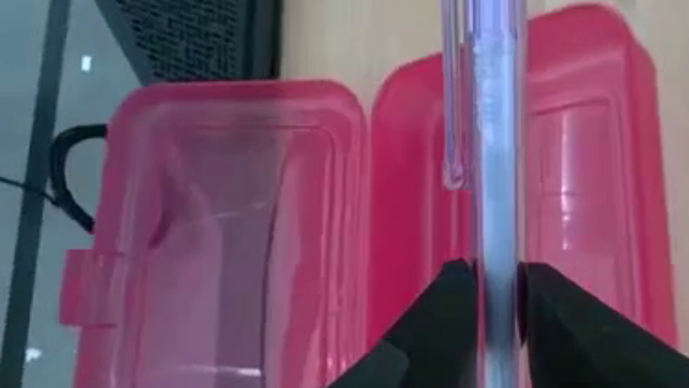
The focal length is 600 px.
Question: Tell me how far into the scene the point at (202, 355) sits, measured from the camera. Give it in m. Round it. Number only.
Answer: 0.32

Question: How do the point at (133, 2) and the point at (198, 157) compare, which is closer to the camera?
Answer: point at (198, 157)

Question: What distance separates the point at (128, 19) from the camera (m)? Round it. Number only.
Answer: 0.80

Question: distance from camera to the point at (54, 91) (m)? Round it. Number only.
Answer: 1.63

Question: Camera-wise, the point at (362, 65) or the point at (492, 143), which is closer?
Answer: point at (492, 143)

Question: Estimate the real-world distance between the point at (198, 157) and the point at (202, 355). Give it in m. Round it. Number only.
Answer: 0.10

